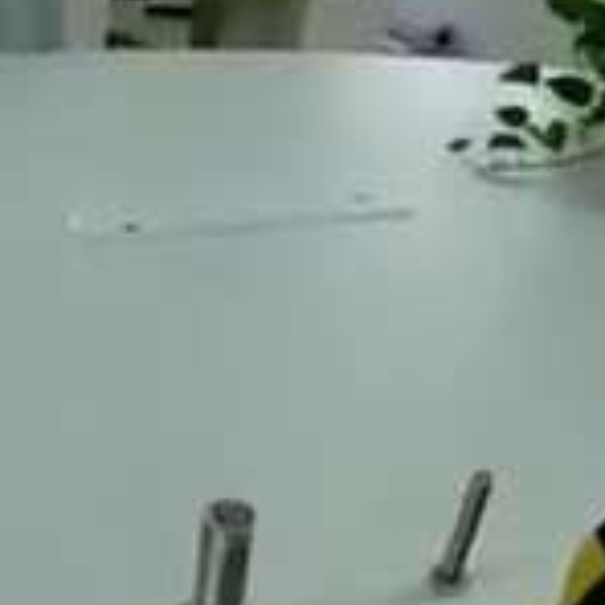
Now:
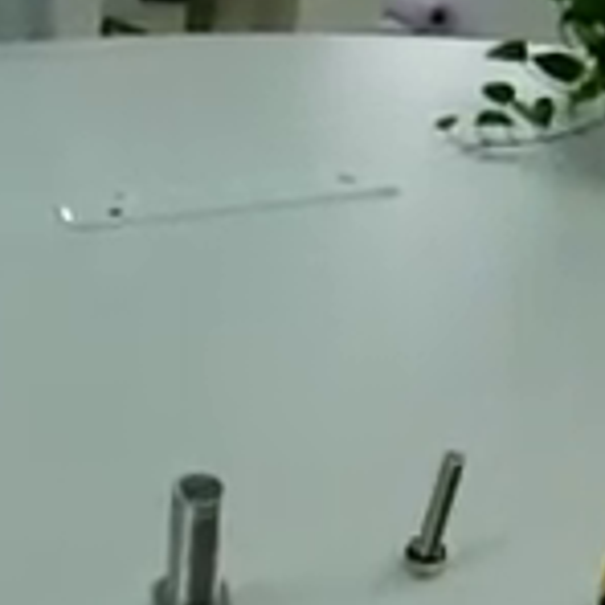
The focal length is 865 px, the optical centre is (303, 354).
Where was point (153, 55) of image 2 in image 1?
[163, 70]
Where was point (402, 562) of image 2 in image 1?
[428, 584]
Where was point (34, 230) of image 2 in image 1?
[47, 243]
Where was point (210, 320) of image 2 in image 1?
[226, 339]
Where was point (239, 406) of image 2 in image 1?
[257, 427]
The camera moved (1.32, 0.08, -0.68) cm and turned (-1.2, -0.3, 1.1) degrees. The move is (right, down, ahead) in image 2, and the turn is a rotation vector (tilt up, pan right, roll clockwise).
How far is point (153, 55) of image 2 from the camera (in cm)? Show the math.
In image 1: (163, 70)
Lens distortion: too large to triangulate
Estimated depth ~ 108.4 cm
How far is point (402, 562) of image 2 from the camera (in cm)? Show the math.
In image 1: (428, 584)
Lens distortion: too large to triangulate
Estimated depth ~ 37.0 cm
